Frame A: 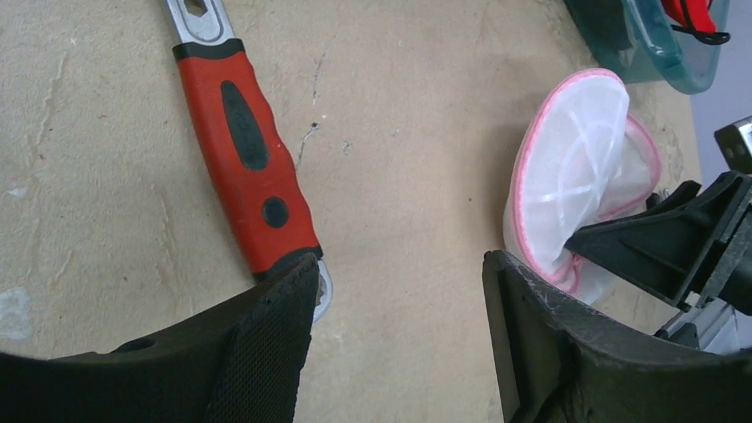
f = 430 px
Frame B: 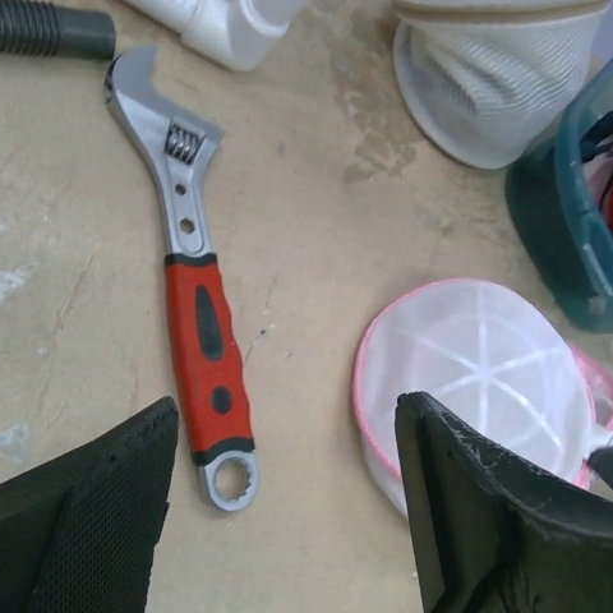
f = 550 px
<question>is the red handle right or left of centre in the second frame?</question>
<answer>left</answer>
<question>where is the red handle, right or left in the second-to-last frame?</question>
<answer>left</answer>
